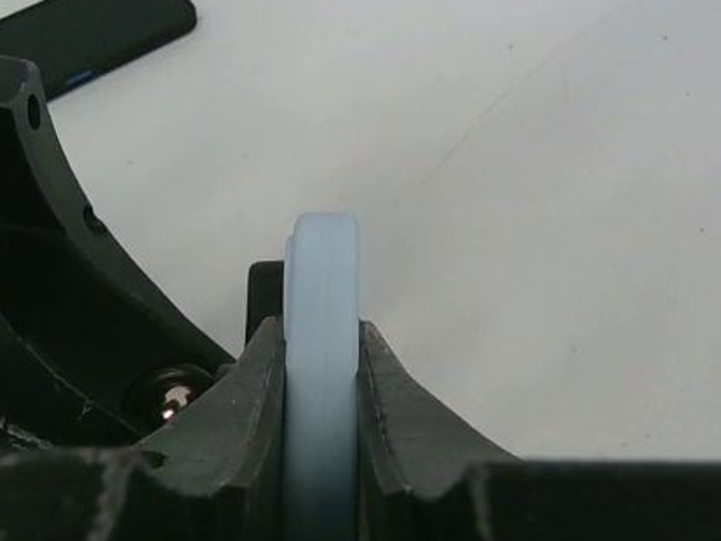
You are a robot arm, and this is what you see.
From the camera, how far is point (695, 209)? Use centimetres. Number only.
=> 45.1
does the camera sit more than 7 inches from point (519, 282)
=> yes
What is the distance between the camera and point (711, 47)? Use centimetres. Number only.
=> 53.0
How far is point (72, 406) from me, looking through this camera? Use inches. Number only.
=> 5.5
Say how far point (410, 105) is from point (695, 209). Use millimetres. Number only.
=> 199
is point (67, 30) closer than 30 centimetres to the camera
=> no
